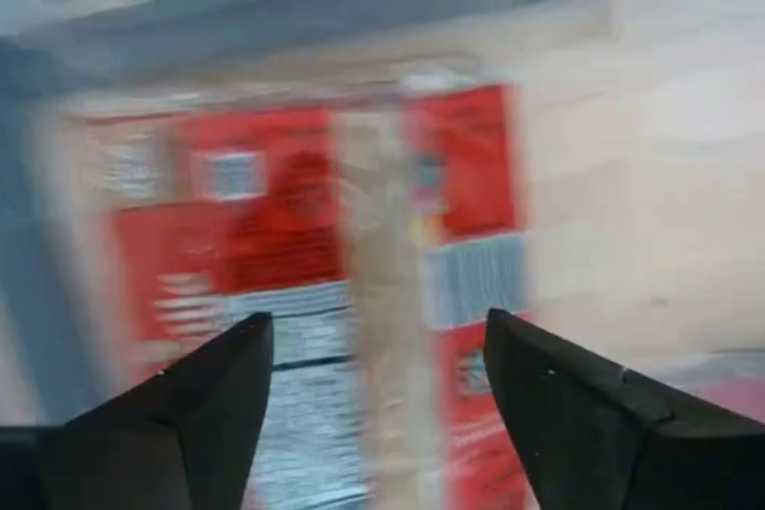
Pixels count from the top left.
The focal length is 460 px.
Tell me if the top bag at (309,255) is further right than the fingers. no
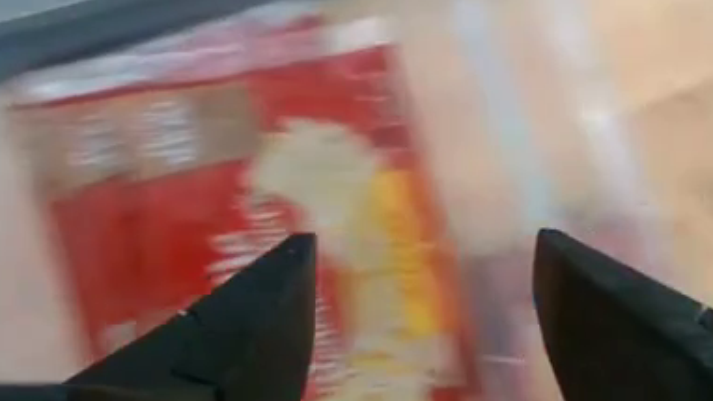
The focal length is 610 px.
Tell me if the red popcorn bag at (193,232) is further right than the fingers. no
